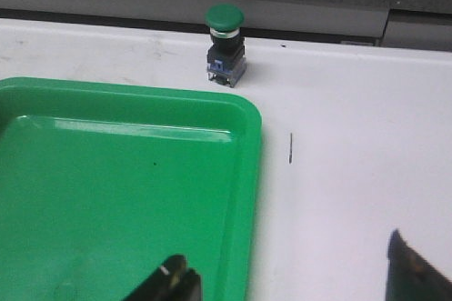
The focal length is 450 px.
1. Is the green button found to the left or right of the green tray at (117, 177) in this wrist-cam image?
right
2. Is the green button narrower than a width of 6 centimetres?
yes
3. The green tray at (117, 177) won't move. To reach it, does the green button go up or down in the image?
down
